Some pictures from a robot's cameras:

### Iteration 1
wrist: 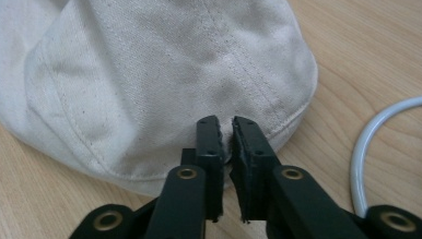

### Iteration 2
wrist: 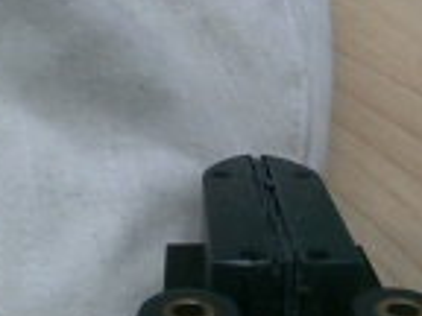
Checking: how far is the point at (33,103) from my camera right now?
From the viewpoint of this photo, the point at (33,103) is 12.5 centimetres away.
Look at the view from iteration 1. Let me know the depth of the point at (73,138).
From where the picture was taken, the point at (73,138) is about 9.5 centimetres away.
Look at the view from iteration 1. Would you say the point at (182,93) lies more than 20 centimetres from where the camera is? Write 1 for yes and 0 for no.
0
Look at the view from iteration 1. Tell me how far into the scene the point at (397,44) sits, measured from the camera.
From the look of it, the point at (397,44) is 17.2 centimetres from the camera.
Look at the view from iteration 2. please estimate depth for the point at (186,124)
The distance between the lens and the point at (186,124) is 13.2 centimetres.
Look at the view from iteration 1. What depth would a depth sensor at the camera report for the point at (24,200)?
Measured from the camera, the point at (24,200) is 12.0 centimetres away.
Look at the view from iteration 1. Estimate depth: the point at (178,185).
From where the picture was taken, the point at (178,185) is about 6.4 centimetres away.
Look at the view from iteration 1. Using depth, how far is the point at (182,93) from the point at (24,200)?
As the crow flies, the point at (182,93) to the point at (24,200) is 10.3 centimetres.
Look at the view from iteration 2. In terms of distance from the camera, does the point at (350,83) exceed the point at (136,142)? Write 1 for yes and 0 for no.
1
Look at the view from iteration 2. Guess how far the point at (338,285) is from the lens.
The depth of the point at (338,285) is 7.8 centimetres.
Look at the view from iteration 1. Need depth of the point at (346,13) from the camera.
From the lens, the point at (346,13) is about 18.9 centimetres away.
